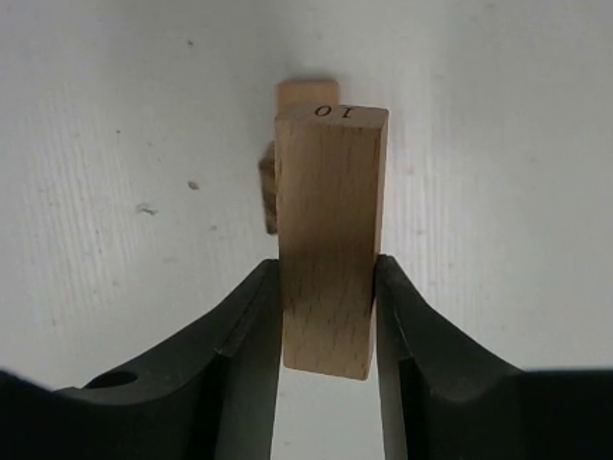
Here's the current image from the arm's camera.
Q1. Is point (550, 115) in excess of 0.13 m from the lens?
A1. Yes

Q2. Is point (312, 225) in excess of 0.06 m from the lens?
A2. Yes

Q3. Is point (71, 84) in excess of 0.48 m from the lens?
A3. No

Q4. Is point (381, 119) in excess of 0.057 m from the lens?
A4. Yes

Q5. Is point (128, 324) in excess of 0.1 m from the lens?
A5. Yes

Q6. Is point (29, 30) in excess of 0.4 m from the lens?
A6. No

